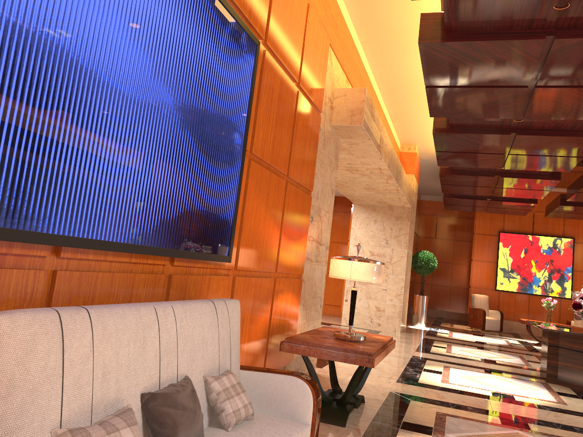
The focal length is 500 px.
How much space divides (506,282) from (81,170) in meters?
14.8

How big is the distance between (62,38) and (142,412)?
4.49 ft

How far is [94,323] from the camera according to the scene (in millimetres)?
1689

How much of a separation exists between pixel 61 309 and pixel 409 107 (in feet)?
26.7

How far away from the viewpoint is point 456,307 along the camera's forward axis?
17015 millimetres

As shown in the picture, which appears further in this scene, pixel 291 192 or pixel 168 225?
pixel 291 192

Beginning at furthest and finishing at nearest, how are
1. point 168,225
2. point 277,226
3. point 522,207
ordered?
point 522,207 → point 277,226 → point 168,225

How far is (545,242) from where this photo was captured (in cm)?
1447

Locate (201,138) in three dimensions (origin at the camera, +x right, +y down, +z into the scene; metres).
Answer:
(-0.48, -0.32, 2.69)

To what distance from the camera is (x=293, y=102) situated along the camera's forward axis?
420cm

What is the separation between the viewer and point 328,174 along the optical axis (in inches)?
222

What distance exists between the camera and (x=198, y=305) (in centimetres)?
238

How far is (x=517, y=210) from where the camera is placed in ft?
43.8

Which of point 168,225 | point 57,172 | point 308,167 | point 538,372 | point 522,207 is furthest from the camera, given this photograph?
point 522,207

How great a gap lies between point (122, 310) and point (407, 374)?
518 centimetres

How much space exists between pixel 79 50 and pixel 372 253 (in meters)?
10.00

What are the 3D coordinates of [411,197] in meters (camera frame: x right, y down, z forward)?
(2.68, -0.01, 11.22)

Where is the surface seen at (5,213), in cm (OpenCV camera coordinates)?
(-89, 5, 157)

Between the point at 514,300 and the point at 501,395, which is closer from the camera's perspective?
the point at 501,395

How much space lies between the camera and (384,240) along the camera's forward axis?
1128 centimetres

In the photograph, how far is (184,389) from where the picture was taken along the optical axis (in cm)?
205

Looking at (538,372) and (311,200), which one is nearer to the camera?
(311,200)

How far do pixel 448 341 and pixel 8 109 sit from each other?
405 inches
